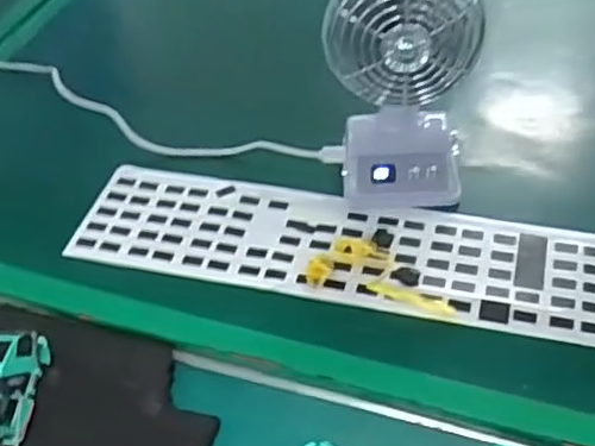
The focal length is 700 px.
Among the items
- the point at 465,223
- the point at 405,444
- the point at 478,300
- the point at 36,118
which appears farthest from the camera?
the point at 36,118

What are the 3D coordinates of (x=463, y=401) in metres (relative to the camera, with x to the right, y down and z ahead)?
(0.092, 0.099, 0.380)

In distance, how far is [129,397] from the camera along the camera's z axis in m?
0.416

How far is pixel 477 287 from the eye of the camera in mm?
431

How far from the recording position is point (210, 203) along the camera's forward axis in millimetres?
503

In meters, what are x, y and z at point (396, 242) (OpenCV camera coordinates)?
(0.066, 0.013, 0.462)

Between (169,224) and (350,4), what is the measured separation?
0.656 feet

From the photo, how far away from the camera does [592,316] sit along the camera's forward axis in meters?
0.408

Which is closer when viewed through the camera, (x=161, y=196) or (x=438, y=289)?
(x=438, y=289)

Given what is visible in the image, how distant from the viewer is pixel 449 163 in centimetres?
47.7

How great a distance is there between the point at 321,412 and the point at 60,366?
0.533ft

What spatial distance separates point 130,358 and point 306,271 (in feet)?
0.398

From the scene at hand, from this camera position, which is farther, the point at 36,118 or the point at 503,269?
the point at 36,118

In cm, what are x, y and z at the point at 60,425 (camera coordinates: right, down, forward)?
(-13.5, 11.6, 40.7)

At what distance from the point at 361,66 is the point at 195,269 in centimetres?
17.1

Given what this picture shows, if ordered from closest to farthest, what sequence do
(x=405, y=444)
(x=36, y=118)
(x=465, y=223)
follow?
(x=405, y=444)
(x=465, y=223)
(x=36, y=118)

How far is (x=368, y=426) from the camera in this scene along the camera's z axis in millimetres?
392

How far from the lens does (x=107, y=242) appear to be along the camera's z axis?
19.26 inches

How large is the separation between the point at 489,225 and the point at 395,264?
0.075 m

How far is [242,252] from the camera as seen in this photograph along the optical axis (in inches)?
18.55

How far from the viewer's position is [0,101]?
2.105 feet

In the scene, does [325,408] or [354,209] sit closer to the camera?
[325,408]

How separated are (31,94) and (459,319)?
1.491ft
